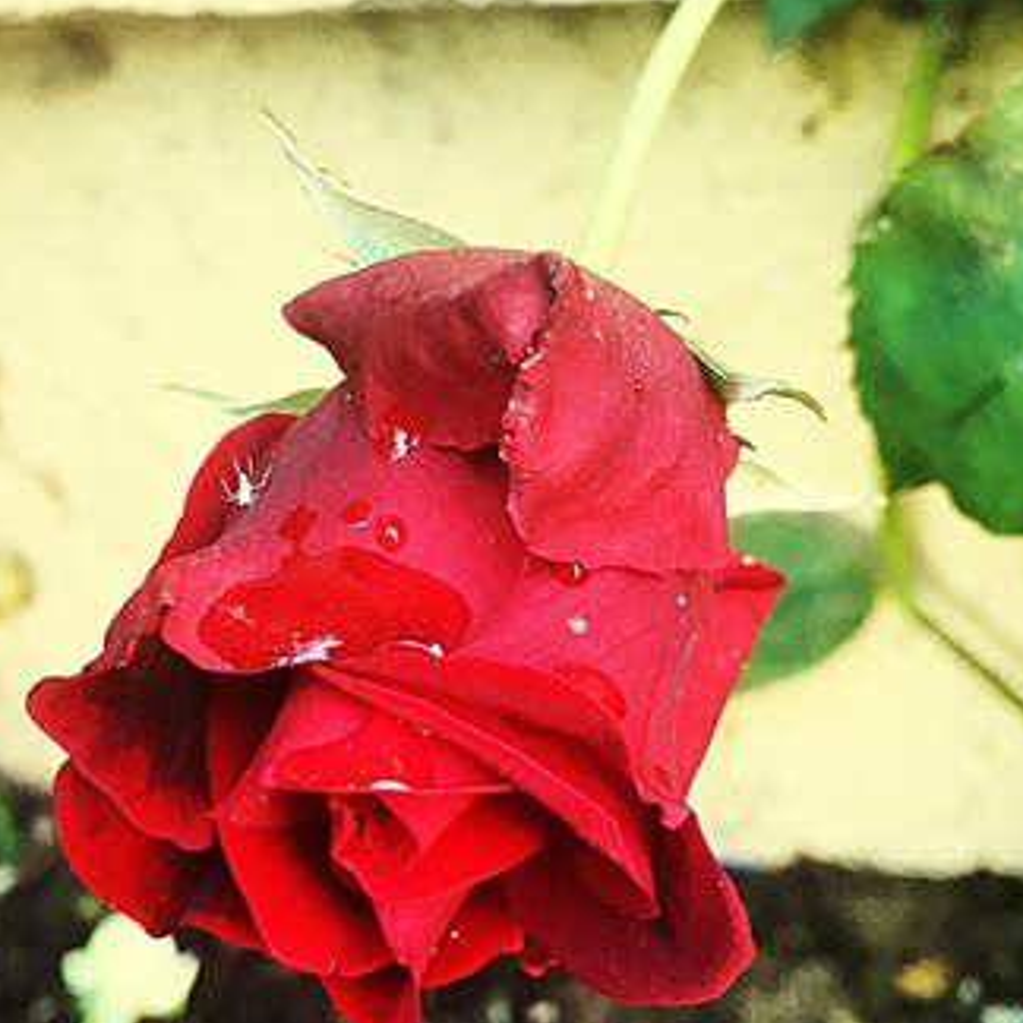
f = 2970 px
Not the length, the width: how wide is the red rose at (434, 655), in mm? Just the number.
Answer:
61
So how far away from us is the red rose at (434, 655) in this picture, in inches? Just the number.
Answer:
9.3
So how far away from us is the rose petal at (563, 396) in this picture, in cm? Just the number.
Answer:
23.6
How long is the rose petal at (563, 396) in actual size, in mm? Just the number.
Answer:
37
